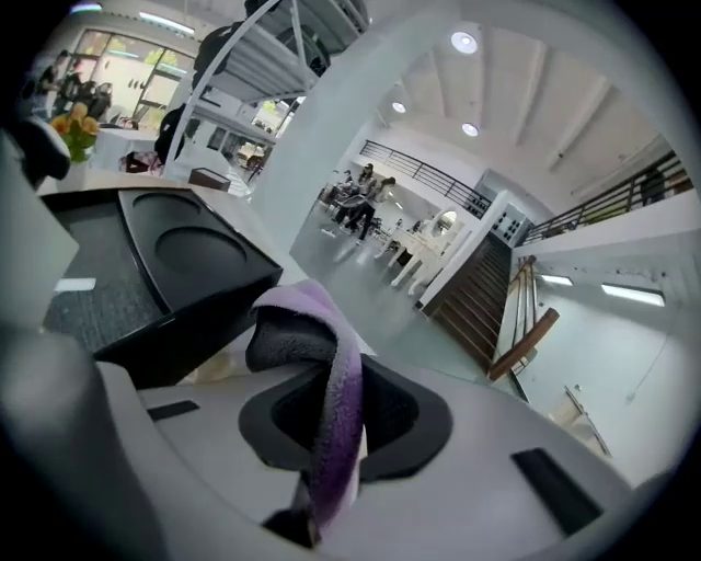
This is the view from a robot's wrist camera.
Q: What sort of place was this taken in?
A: It is a large, bright indoor space with white walls, a staircase and an upper level with railings.
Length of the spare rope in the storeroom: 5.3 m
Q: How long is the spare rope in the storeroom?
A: The spare rope in the storeroom is 5.3 m long.
Q: For this image, determine the depth of the cloth at pixel (345, 386). Give it in feet. Return JSON.
A: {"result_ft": 0.3}
Q: What margin of depth does point (471, 163) have over point (383, 289)? Give it in feet. Return JSON.
A: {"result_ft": 6.1}
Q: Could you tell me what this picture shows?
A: A gripper holds a purple and grey towel near a black tray on a table, with people and a staircase in the background of a bright room.
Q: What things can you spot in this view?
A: Towel, black tray, flowers, staircase, railings, people, lights
